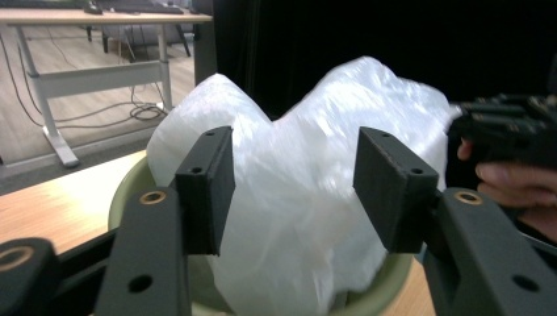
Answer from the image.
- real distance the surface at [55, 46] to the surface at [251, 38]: 10.1 ft.
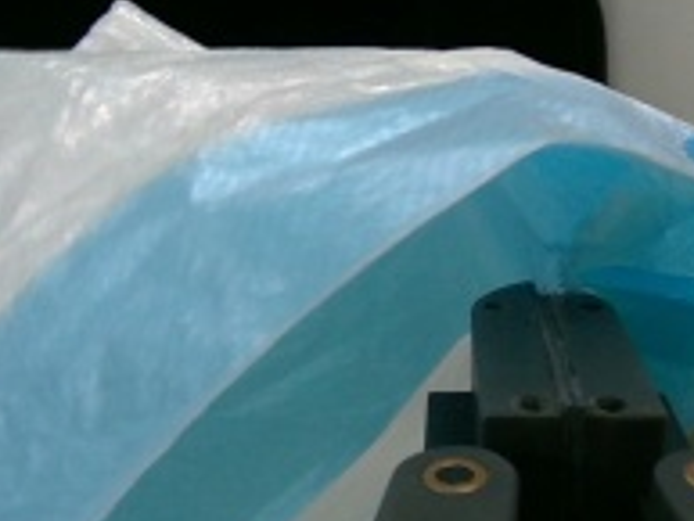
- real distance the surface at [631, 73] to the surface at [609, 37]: 0.3 ft.
